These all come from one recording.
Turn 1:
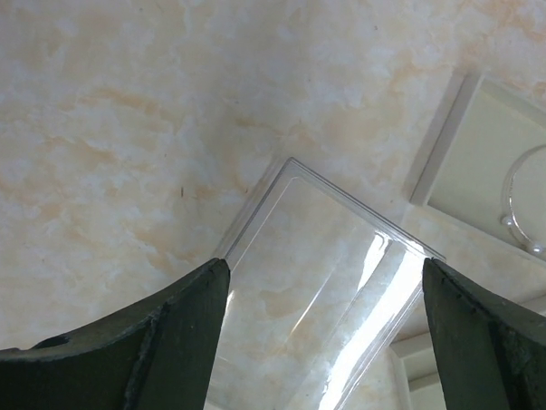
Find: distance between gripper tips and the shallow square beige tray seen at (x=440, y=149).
10.2 inches

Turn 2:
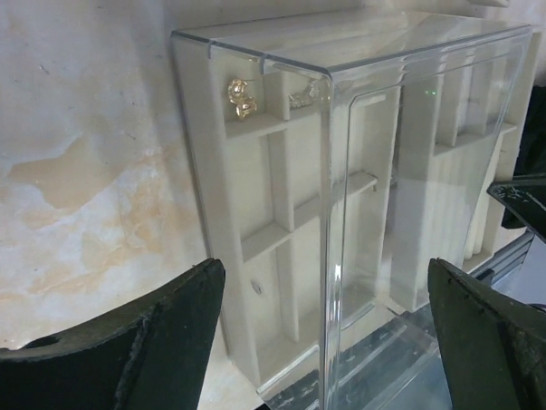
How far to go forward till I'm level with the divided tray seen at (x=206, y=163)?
2.5 inches

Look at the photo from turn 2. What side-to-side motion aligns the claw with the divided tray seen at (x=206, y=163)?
left: 2.3 inches

